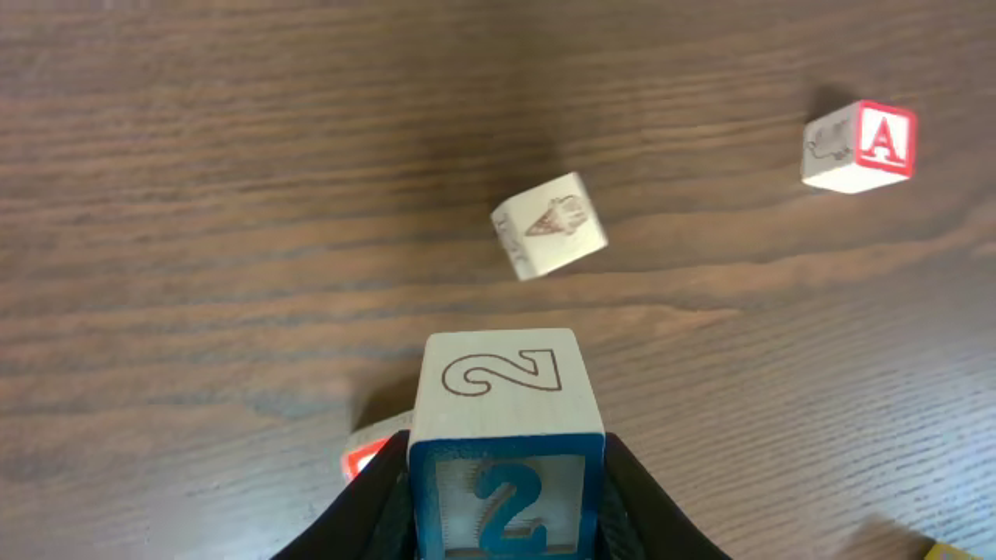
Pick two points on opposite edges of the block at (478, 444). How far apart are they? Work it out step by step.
Physical size ~ 2.9 cm
Edge pixels: (410, 444), (604, 444)
Size in the image = 604 - 410 = 194 px
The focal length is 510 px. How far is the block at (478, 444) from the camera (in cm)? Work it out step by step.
Depth = focal length * physical size / size in the image = 510 * 2.9 / 194 = 7.6 cm
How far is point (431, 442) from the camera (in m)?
0.073
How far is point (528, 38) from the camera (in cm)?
21.8
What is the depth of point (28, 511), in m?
0.173
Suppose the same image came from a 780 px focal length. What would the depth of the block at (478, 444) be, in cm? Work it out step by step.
Depth = focal length * physical size / size in the image = 780 * 2.9 / 194 = 11.7 cm
